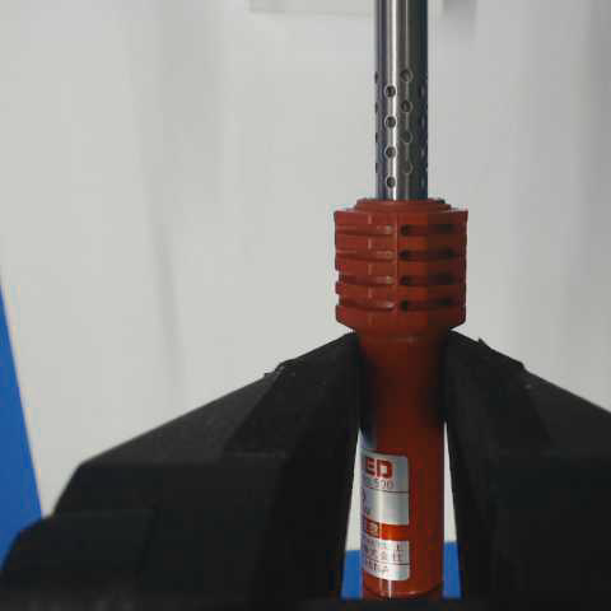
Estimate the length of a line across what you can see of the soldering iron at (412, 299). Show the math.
Actual size ≈ 2.4 cm
Endpoints: (337, 299), (465, 299)
Apparent size = 465 - 337 = 128 px
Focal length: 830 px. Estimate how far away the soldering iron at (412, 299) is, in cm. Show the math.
Depth = focal length × actual size / apparent size = 830 × 2.4 / 128 = 15.6 cm
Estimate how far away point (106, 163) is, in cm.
25.7
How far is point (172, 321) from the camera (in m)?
0.281
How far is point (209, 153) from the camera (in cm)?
26.0
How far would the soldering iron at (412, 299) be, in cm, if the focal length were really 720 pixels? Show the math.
Depth = focal length × actual size / apparent size = 720 × 2.4 / 128 = 13.5 cm
